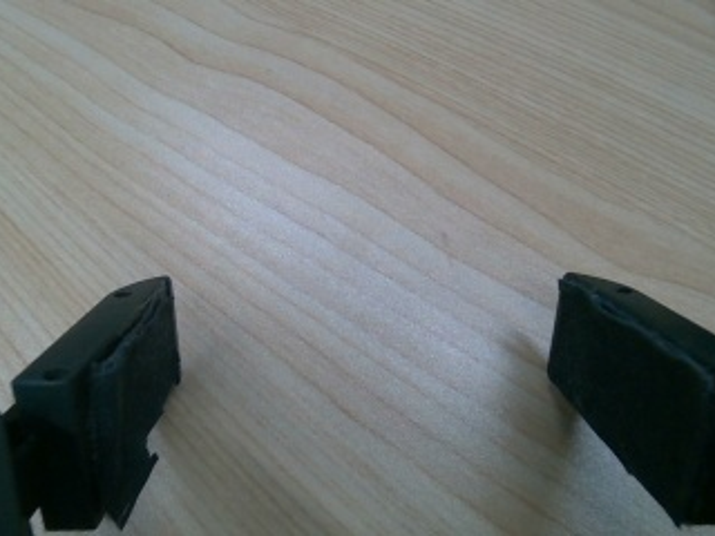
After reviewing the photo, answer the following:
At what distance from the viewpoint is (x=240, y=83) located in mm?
143

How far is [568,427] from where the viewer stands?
0.330 ft

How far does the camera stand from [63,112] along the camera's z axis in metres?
0.133

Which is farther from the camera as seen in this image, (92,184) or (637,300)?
(92,184)

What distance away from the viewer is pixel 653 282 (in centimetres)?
11.8

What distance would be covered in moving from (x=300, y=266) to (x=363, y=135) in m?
0.045

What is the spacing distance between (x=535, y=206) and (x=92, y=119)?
123mm

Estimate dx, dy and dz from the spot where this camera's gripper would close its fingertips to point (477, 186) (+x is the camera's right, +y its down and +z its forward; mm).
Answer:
(31, -28, 16)

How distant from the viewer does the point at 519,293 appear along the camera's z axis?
4.51 inches

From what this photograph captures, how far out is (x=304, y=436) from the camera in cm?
9.6

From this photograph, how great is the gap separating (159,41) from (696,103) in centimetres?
16.4

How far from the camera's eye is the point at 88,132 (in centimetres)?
13.0

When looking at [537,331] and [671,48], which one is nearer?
[537,331]

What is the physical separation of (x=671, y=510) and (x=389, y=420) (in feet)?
0.154

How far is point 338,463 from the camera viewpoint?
9.4cm

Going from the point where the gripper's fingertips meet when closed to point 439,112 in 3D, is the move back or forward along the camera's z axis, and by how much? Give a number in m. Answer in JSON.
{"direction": "forward", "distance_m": 0.029}

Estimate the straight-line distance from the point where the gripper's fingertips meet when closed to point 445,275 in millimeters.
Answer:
21

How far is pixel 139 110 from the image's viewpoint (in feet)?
0.443

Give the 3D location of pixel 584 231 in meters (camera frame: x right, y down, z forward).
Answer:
(0.056, -0.009, 0.124)

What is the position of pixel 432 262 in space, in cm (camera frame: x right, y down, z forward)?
(1.7, -0.1, 11.7)

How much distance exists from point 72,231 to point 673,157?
159mm

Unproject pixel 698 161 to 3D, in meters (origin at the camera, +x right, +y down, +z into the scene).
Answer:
(0.092, -0.029, 0.138)

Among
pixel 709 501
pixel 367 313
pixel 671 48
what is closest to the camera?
pixel 709 501

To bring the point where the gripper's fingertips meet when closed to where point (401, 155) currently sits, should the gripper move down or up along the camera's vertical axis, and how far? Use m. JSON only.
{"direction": "up", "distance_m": 0.037}

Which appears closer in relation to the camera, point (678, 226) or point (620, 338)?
point (620, 338)

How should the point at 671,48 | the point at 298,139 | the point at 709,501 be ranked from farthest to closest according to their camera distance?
the point at 671,48 > the point at 298,139 > the point at 709,501

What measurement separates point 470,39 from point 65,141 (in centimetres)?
12.7
